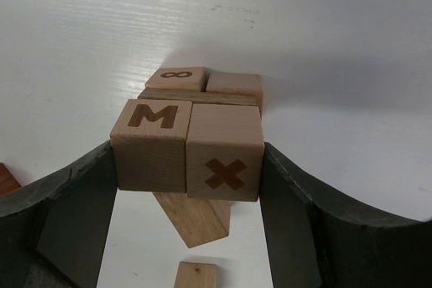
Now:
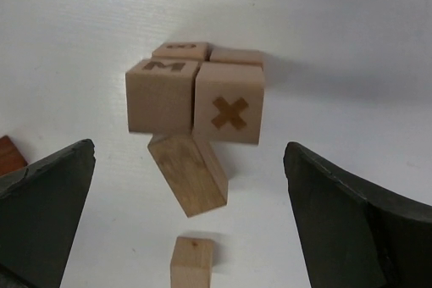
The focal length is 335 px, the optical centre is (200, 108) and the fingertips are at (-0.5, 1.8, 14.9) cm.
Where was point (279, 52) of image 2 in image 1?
[280, 76]
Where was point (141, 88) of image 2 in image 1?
[129, 148]
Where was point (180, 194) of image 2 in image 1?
[180, 225]
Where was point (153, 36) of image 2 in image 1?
[147, 62]
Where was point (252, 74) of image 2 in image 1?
[248, 128]
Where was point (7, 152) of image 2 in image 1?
[2, 181]
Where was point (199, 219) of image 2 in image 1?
[201, 248]
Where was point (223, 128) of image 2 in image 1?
[218, 188]
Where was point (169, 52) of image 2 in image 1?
[163, 81]
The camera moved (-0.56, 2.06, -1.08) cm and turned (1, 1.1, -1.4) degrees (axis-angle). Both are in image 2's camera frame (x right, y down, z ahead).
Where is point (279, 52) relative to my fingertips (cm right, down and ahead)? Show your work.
In image 1: (280, 76)
Lens distortion: small
With the camera's turn undone = (280, 76) rotated by (-1, -1.1, 1.4) degrees = (274, 84)
Parallax in y = 84 - 52 = 32 px
Pixels from centre = 84 - 108 = -24 px
Depth = (focal length × move down - pixels from centre × move ahead) / parallax = (335 × 2.06 - (-24) × (-1.08)) / 32 = (690.1 - 25.92) / 32 = 664.18 / 32 = 20.8 cm
Right of the camera = (x - centre x) × depth / focal length = (279 - 200) × 20.8 / 335 = 4.9 cm
Down from the camera = (y - centre y) × depth / focal length = (52 - 108) × 20.8 / 335 = -3.5 cm
Offset = (right, down, depth) - fingertips = (4.9, -3.5, 20.8) - (-0.5, 1.8, 14.9) = (5.4, -5.3, 5.9) cm
If I closed now, would that point be between the fingertips? no
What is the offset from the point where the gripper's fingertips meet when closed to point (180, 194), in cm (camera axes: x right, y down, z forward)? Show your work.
In image 1: (180, 225)
Lens distortion: small
With the camera's turn undone = (180, 225) rotated by (-1, -1.1, 1.4) degrees = (170, 231)
Parallax in y = 231 - 194 = 37 px
Pixels from centre = 231 - 108 = 123 px
Depth = (focal length × move down - pixels from centre × move ahead) / parallax = (335 × 2.06 - 123 × (-1.08)) / 37 = (690.1 - (-132.84)) / 37 = 822.94 / 37 = 22.2 cm
Right of the camera = (x - centre x) × depth / focal length = (180 - 200) × 22.2 / 335 = -1.3 cm
Down from the camera = (y - centre y) × depth / focal length = (194 - 108) × 22.2 / 335 = 5.7 cm
Offset = (right, down, depth) - fingertips = (-1.3, 5.7, 22.2) - (-0.5, 1.8, 14.9) = (-0.8, 3.9, 7.3) cm
If I closed now, would that point be between the fingertips? no
